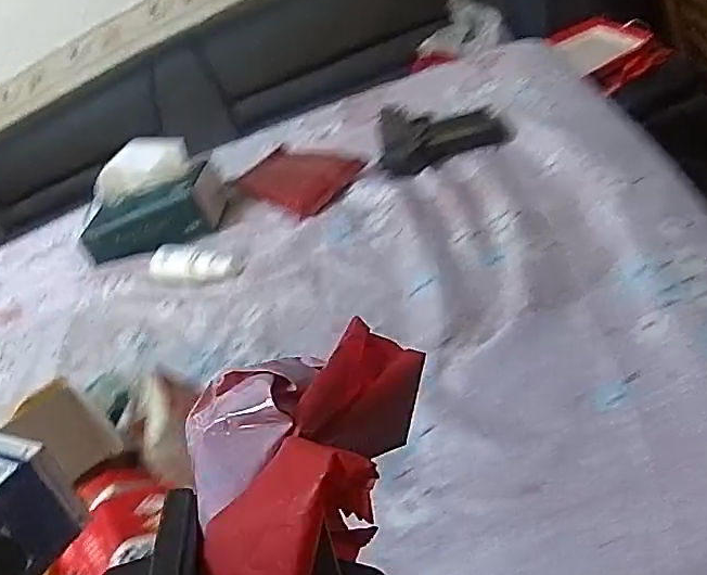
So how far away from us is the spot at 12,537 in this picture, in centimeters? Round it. Estimated at 17 centimeters.
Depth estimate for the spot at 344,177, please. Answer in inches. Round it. Close to 23 inches.
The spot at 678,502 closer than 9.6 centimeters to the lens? no
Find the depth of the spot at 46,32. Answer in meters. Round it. Looks like 1.80 meters.
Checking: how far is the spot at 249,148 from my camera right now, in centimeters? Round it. Estimated at 80 centimeters.
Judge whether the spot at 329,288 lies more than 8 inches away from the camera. yes
